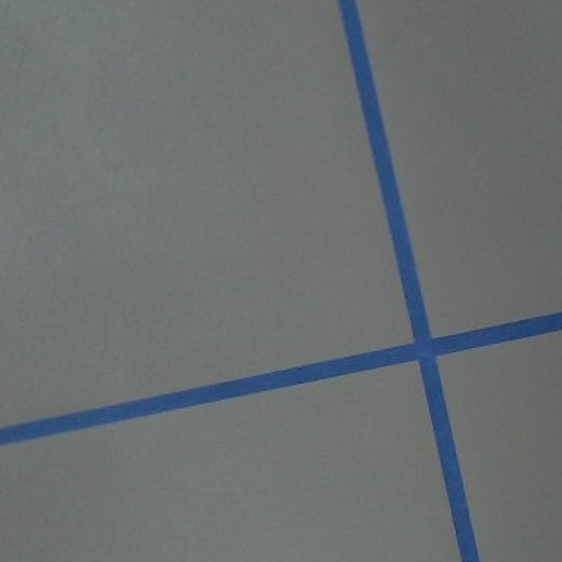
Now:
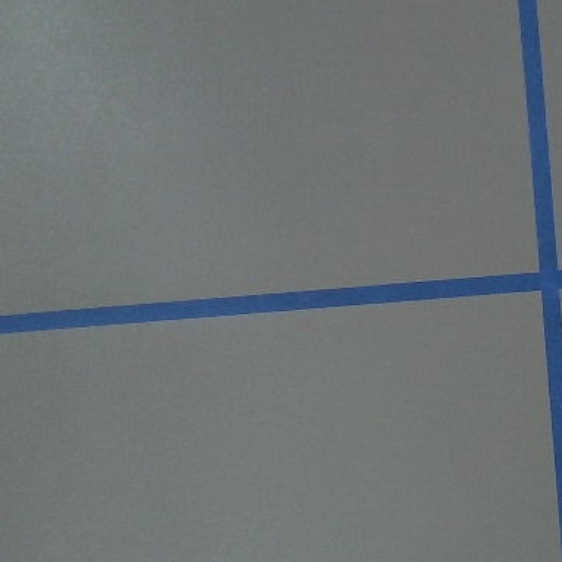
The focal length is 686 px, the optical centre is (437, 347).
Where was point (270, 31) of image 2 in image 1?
[132, 147]
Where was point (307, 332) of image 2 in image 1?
[201, 427]
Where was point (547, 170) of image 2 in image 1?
[409, 243]
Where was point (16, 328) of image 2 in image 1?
out of view
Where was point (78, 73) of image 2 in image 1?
out of view
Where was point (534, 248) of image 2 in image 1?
[407, 321]
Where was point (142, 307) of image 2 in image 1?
[46, 422]
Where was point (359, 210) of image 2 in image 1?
[235, 304]
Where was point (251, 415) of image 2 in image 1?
[159, 512]
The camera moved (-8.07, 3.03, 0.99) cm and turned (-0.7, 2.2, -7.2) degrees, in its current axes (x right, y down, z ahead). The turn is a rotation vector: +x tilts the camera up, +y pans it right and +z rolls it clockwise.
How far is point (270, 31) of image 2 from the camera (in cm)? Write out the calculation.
In image 1: (132, 147)
Lens distortion: small
Corrected for the turn = (132, 147) rotated by (0.7, -2.2, 7.2) degrees = (127, 95)
Disparity in x = 127 - 270 = -143 px
Pixels from centre = 127 - 437 = -310 px
Depth = (focal length * move right - pixels from centre * move ahead) / disparity = (686 * (-8.07) - (-310) * 0.99) / (-143) = (-5536.02 - (-306.9)) / (-143) = -5229.12 / (-143) = 36.6 cm
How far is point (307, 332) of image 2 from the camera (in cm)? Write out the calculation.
In image 1: (201, 427)
Lens distortion: small
Corrected for the turn = (201, 427) rotated by (0.7, -2.2, 7.2) degrees = (164, 387)
Disparity in x = 164 - 307 = -143 px
Pixels from centre = 164 - 437 = -273 px
Depth = (focal length * move right - pixels from centre * move ahead) / disparity = (686 * (-8.07) - (-273) * 0.99) / (-143) = (-5536.02 - (-270.27)) / (-143) = -5265.75 / (-143) = 36.8 cm
